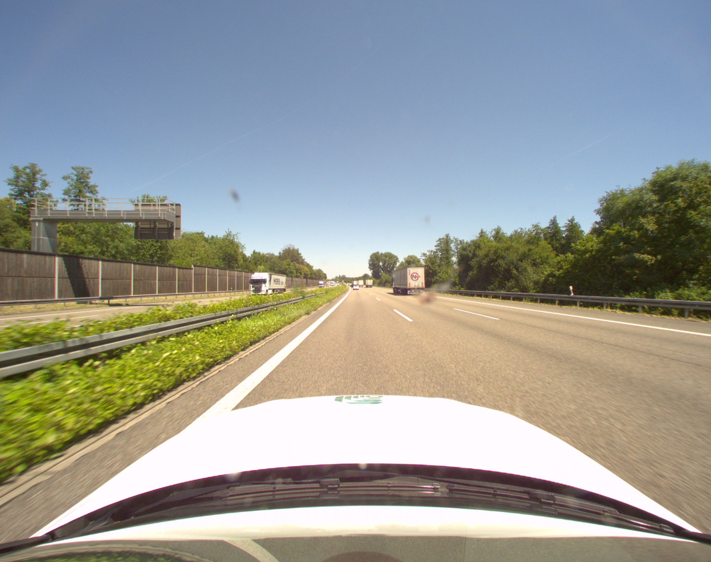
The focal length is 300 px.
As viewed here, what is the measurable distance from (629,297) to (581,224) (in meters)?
50.5

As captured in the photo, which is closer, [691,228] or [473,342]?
[473,342]

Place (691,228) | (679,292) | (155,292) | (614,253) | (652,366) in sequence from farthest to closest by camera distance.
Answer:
(155,292) > (614,253) > (691,228) > (679,292) > (652,366)

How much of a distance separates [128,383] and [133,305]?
1181 inches

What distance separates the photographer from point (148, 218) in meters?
23.4

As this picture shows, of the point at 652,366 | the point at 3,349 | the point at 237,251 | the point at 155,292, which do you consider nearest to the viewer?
the point at 3,349

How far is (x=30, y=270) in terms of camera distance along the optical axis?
22.1m

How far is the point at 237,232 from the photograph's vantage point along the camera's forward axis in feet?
202

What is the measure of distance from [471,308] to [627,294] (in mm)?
9067

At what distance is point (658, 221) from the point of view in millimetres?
16940

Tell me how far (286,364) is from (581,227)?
69.3m

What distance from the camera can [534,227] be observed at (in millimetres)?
49200

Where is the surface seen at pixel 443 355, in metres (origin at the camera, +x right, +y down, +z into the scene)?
(1.90, 1.59, 6.41)

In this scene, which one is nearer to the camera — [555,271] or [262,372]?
[262,372]

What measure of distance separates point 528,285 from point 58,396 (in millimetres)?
32114

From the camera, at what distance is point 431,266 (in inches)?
2538

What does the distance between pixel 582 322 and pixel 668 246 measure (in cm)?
1042

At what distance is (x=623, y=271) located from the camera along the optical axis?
1921 centimetres

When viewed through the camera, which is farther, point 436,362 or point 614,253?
point 614,253

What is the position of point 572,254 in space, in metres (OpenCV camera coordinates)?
(18.43, -2.20, 25.32)

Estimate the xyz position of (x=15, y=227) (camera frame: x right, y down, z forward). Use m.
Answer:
(-44.89, -6.97, 39.03)

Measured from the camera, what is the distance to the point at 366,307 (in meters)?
20.5

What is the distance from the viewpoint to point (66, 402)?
3.16 m
